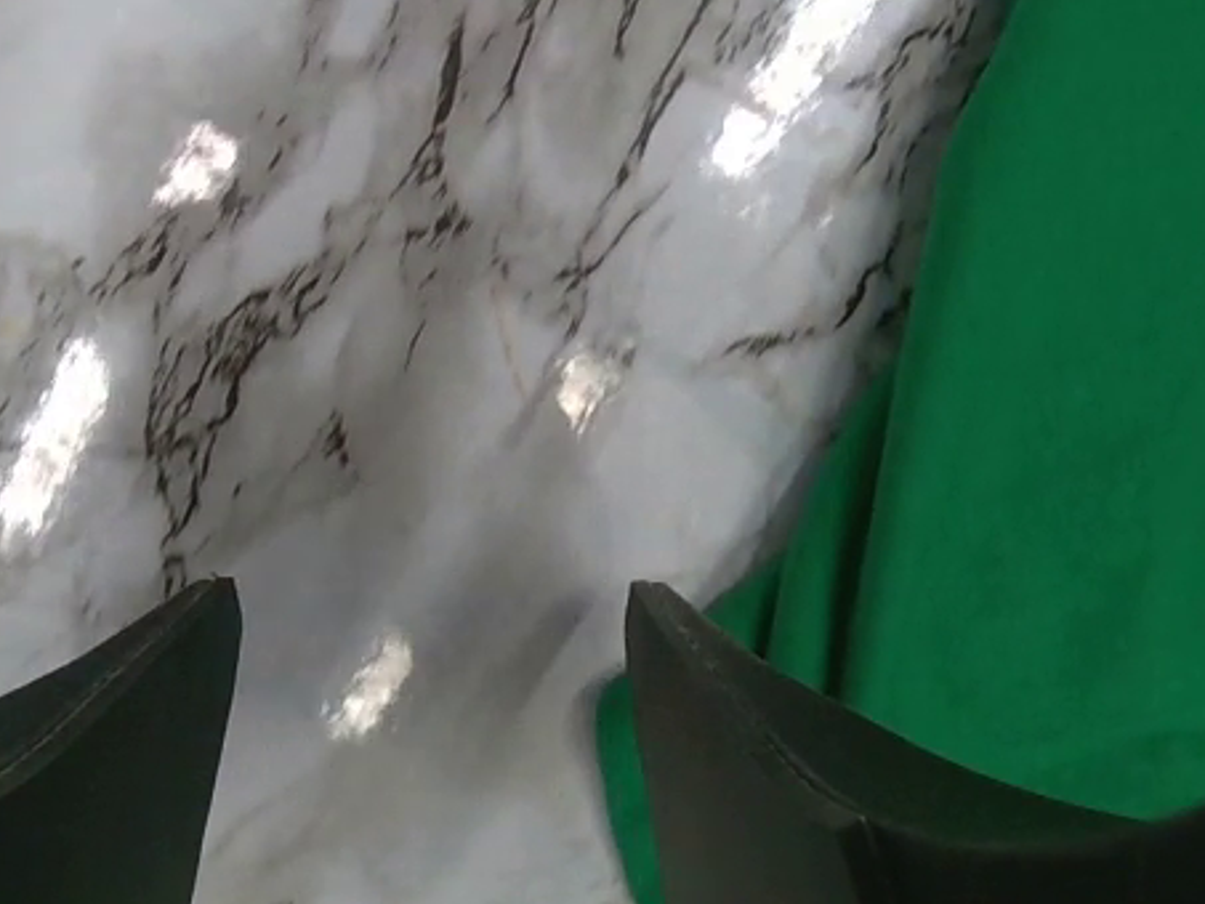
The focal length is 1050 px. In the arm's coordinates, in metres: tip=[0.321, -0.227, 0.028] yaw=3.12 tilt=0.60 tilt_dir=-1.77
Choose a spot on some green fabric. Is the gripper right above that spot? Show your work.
Green fabric: pixel (1049, 565)
Where the gripper would land: (425, 580)
Error right in the image ≈ 0.092 m
Error up in the image ≈ 0.004 m
Image right, in the arm's axes = (cos(yaw), sin(yaw)) = (cos(3.12), sin(3.12)) = (-1.000, 0.022)
Image up, in the arm's axes = (-sin(yaw), cos(yaw)) = (-0.022, -1.000)
Move = error right × image right + error up × image up = 0.092 × (-1.000, 0.022) + 0.004 × (-0.022, -1.000) = (-0.092, -0.002) m
New position = tip + move = (0.321, -0.227) + (-0.092, -0.002) = (0.229, -0.229) m
Length of the move = √((-0.092)² + (-0.002)²) = 0.092 m
Lined up (within 0.02 m)? 0.092 ≥ 0.02, so no
